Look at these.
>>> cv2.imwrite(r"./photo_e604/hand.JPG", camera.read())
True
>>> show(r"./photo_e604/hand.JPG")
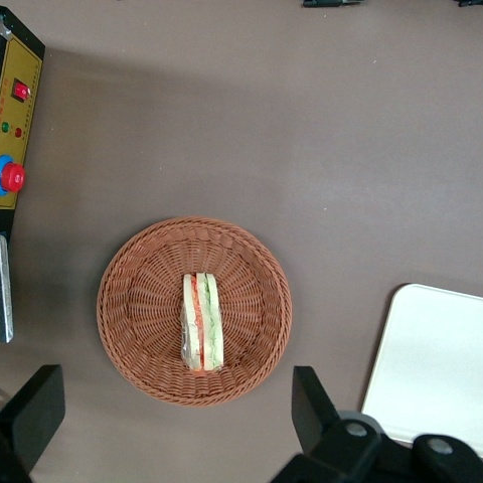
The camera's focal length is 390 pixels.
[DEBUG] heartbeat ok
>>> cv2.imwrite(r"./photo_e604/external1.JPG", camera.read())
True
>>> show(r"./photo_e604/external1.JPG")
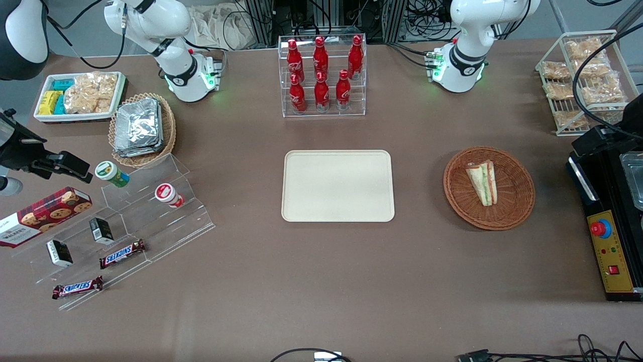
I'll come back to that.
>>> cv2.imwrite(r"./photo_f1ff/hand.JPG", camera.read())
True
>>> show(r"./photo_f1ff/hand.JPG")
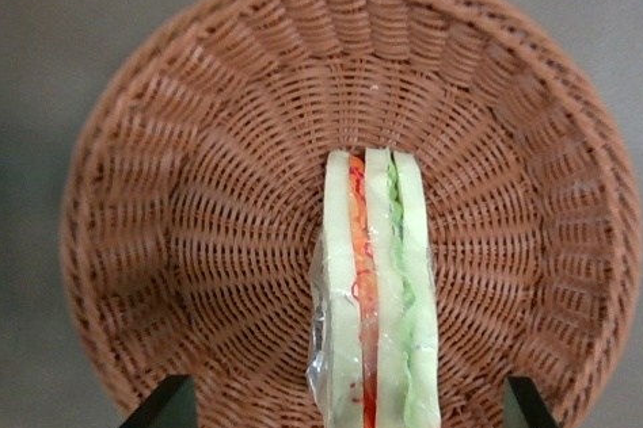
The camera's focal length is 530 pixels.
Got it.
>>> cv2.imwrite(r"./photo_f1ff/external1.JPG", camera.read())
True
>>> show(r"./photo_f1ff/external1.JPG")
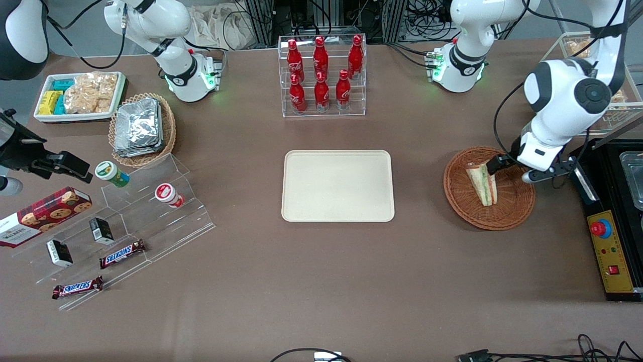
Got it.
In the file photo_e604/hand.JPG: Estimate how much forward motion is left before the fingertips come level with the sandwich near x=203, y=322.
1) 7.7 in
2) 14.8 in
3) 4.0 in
2)
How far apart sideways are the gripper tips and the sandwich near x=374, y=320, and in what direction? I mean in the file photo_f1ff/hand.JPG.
0.2 in right
